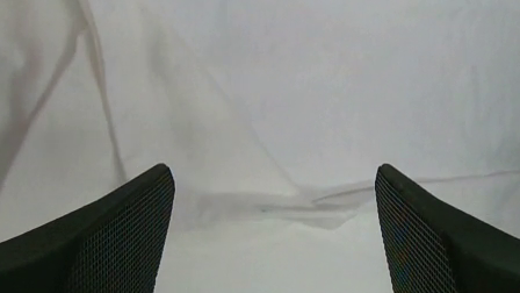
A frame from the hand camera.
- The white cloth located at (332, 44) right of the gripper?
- yes
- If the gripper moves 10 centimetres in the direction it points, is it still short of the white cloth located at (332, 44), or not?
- yes
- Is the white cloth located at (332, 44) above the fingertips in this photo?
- yes
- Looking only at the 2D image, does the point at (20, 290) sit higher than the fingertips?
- no
